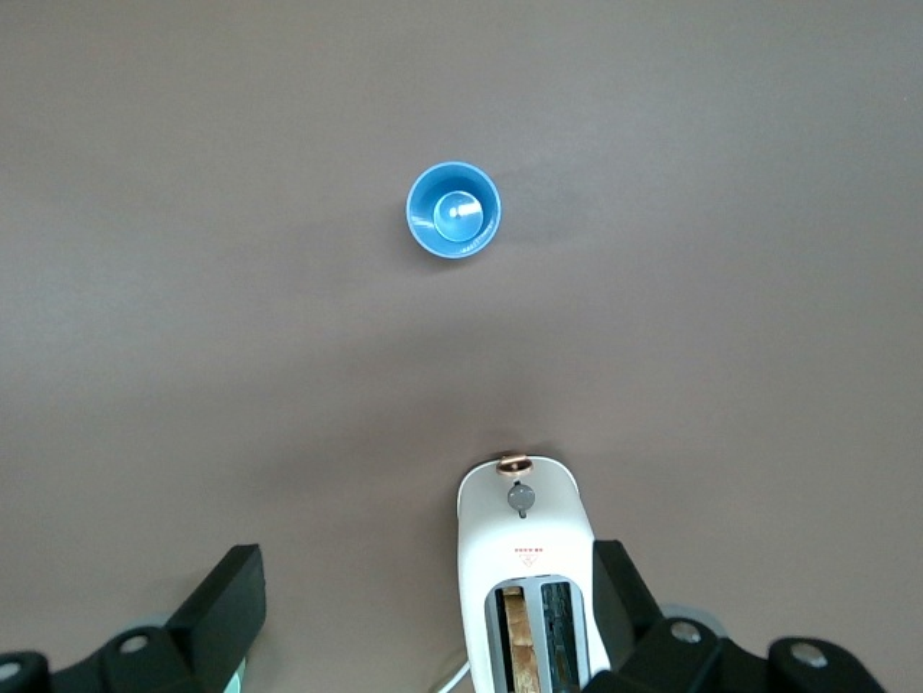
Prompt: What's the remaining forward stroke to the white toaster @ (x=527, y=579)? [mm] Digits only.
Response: 311

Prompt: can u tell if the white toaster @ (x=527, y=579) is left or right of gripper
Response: right

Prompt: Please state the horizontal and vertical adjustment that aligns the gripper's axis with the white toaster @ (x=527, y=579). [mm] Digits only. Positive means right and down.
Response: (69, 183)

